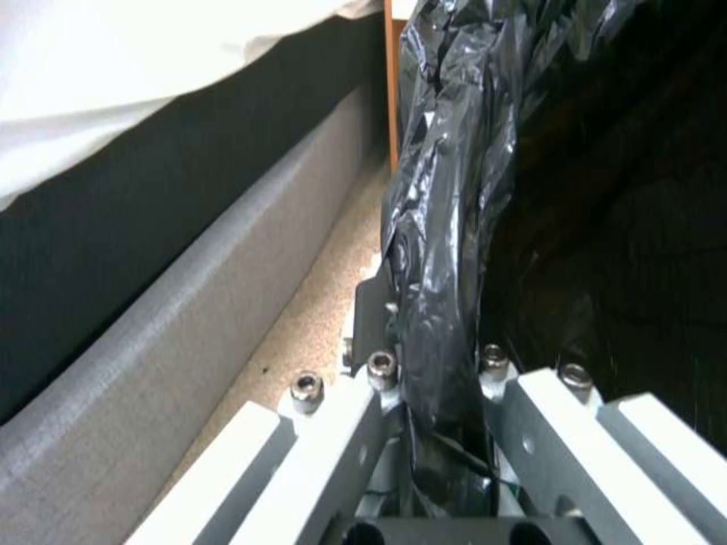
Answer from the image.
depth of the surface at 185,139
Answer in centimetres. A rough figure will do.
40
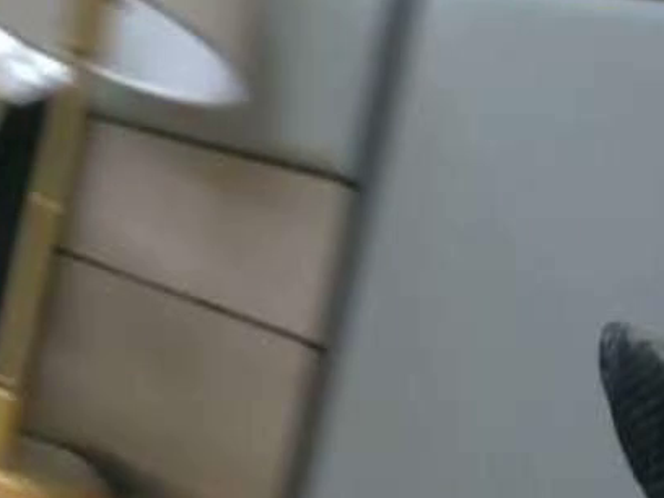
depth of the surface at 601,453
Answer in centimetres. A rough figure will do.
69
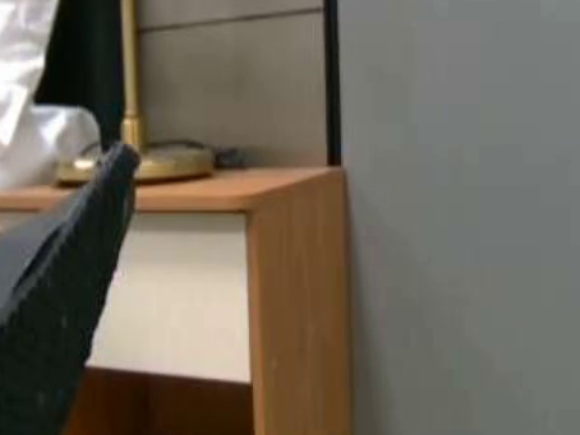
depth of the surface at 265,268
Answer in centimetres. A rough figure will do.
70
